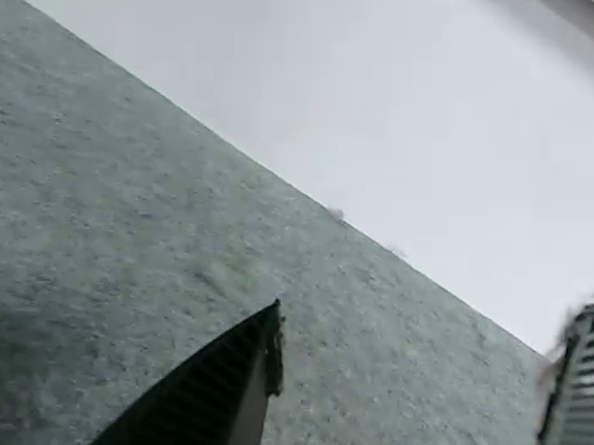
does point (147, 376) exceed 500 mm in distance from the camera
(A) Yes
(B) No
B
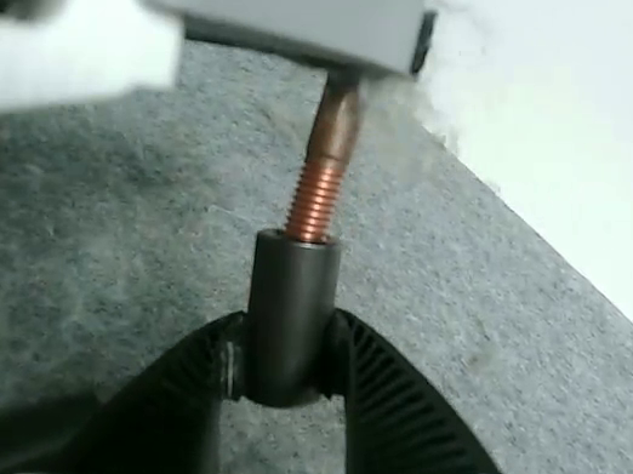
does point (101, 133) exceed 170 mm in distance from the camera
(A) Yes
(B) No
A
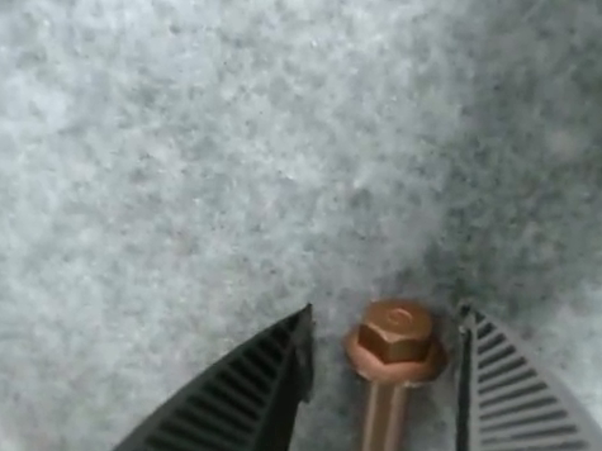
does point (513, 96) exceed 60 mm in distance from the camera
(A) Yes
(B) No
A
